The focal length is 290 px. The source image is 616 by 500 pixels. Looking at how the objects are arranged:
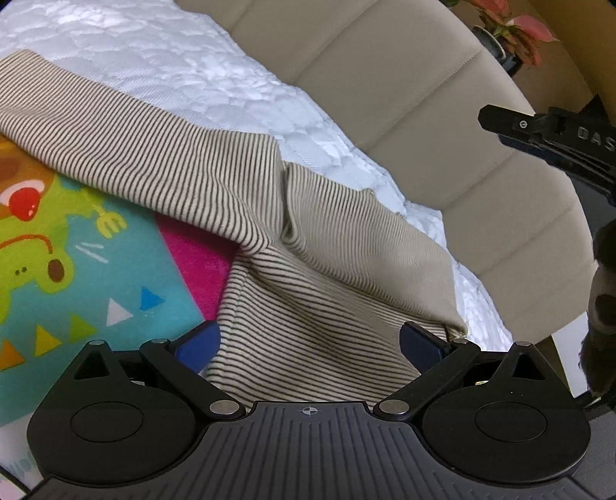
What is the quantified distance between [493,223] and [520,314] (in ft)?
0.910

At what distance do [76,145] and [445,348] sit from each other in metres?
0.245

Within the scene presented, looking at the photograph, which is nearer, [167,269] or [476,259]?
[167,269]

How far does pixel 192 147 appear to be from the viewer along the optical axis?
0.188 meters

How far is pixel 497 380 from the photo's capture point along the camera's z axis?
0.205ft

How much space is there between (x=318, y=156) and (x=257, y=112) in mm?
100

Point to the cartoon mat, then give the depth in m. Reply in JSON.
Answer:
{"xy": [77, 269], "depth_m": 0.118}

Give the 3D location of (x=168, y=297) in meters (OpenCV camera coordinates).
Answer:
(-0.079, 0.024, 0.149)

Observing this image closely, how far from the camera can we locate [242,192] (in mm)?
195

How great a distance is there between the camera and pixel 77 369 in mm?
64

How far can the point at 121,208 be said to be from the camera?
154 millimetres

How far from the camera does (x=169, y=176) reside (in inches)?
6.47

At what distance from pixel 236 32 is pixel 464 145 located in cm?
48.4

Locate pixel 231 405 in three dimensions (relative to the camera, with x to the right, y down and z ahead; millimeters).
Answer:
(-19, 37, 62)

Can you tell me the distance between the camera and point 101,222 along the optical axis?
0.459ft

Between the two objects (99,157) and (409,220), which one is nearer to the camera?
(99,157)

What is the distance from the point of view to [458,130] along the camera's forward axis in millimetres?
430

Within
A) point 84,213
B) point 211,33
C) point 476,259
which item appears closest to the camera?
point 84,213
